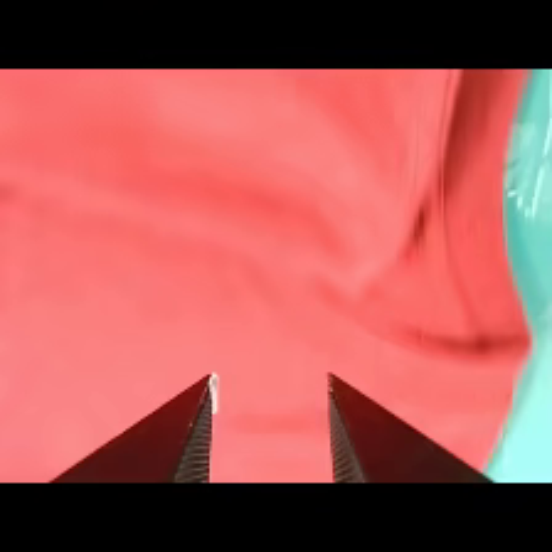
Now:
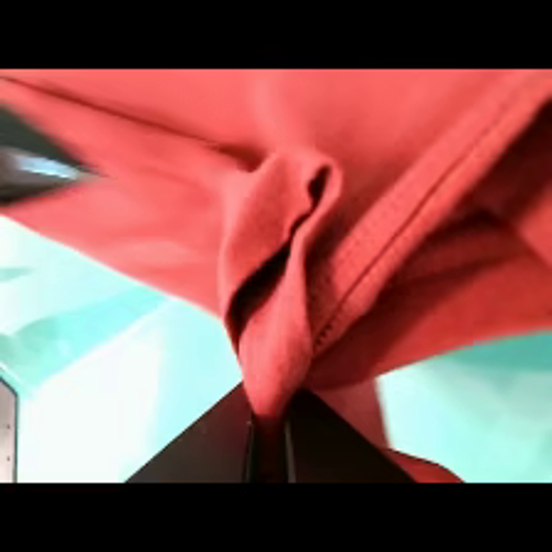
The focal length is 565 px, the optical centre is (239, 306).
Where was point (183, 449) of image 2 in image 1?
on the gripper
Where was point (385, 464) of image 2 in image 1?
on the gripper
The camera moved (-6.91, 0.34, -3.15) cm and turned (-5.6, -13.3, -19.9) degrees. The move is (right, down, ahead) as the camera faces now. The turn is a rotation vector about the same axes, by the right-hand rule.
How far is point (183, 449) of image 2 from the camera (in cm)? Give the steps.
Match in image 1: it moves with the camera, so can't triangulate
Estimated depth ≈ 11.7 cm
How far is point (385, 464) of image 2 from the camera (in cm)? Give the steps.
Match in image 1: it moves with the camera, so can't triangulate
Estimated depth ≈ 10.9 cm
